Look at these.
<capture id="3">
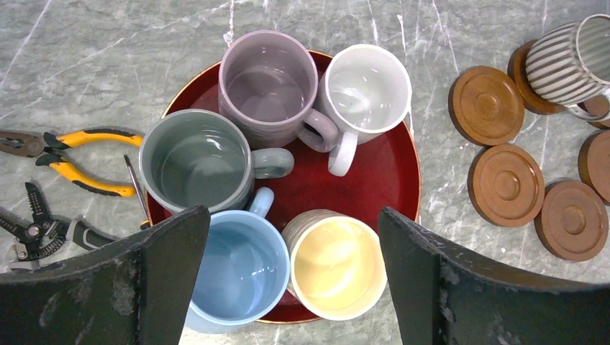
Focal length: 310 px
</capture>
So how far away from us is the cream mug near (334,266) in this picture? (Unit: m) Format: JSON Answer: {"value_m": 0.345}
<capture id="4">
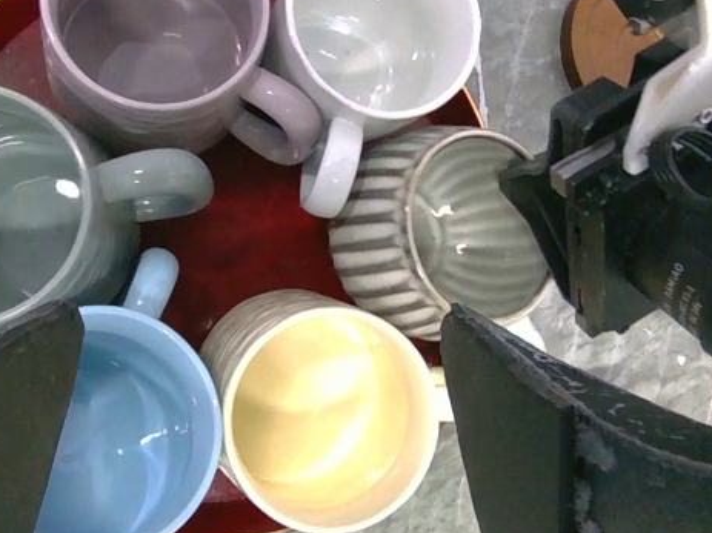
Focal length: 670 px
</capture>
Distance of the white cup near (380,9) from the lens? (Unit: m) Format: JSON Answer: {"value_m": 0.325}
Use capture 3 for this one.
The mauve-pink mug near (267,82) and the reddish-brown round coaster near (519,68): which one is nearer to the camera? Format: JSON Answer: {"value": "mauve-pink mug"}
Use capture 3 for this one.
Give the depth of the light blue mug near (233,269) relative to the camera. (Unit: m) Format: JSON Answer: {"value_m": 0.324}
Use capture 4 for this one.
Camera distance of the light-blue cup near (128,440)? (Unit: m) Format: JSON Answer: {"value_m": 0.309}
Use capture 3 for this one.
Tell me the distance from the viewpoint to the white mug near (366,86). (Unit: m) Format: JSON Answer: {"value_m": 0.345}
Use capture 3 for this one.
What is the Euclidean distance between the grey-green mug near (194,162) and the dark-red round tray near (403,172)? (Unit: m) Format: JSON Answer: {"value_m": 0.246}
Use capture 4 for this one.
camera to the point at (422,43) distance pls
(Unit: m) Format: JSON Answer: {"value_m": 0.319}
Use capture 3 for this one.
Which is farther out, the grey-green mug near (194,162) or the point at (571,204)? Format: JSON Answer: {"value": "point at (571,204)"}
